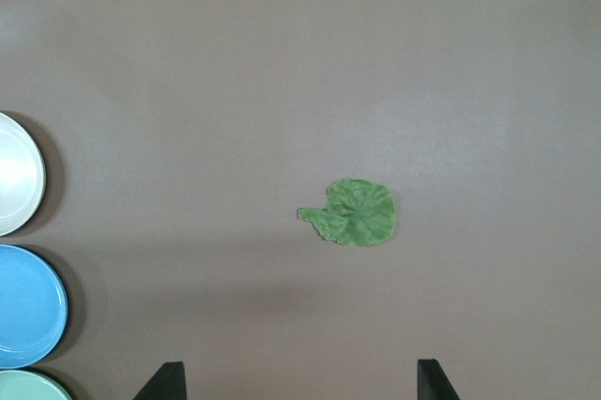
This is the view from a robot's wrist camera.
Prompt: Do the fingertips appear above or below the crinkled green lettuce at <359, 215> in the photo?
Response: Below

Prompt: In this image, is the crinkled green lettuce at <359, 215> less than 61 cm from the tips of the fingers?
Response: Yes

